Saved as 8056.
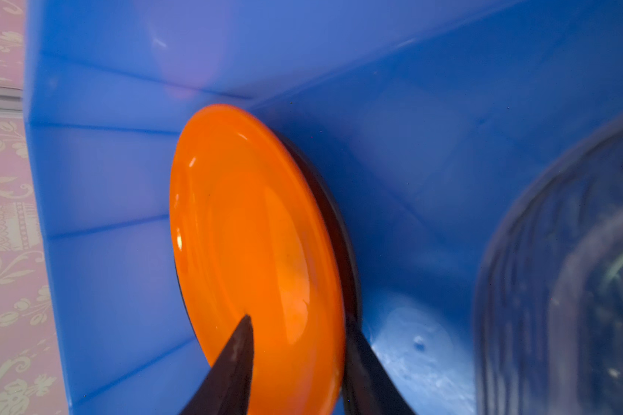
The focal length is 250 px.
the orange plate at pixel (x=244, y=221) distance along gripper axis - 5.5 cm
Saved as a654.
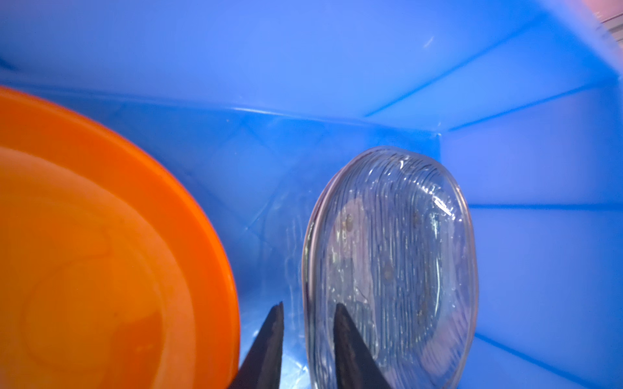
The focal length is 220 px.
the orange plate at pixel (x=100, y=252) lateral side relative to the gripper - left
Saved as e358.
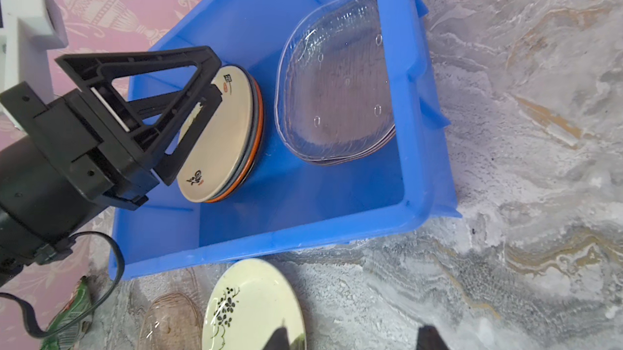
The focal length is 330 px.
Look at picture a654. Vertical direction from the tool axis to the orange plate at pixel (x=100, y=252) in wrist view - up
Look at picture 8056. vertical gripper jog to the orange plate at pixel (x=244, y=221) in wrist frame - up 0.9 cm
